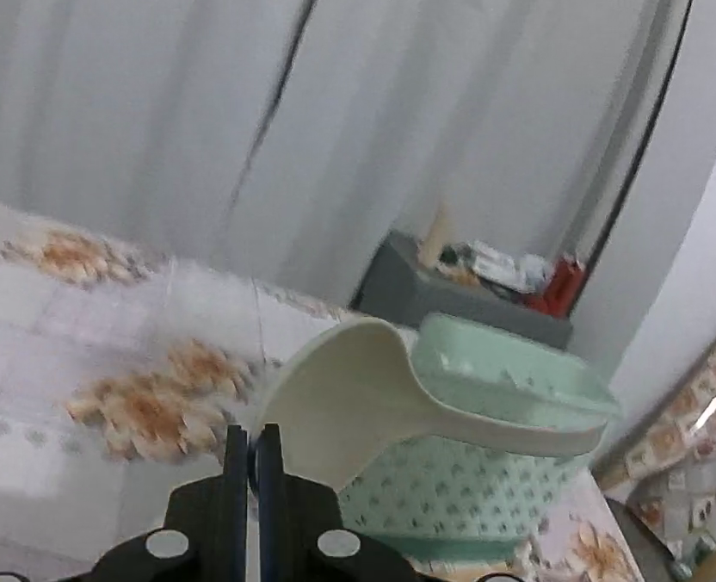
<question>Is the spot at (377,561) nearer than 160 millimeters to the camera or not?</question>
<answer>Yep.</answer>
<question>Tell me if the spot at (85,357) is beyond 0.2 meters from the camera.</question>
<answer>Yep.</answer>
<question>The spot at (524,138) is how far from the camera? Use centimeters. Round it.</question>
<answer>145 centimeters.</answer>
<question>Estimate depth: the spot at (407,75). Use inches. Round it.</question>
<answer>49 inches.</answer>
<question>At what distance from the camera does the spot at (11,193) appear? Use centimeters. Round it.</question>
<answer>108 centimeters.</answer>
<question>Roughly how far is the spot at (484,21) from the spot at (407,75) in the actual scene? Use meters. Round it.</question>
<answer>0.26 meters.</answer>
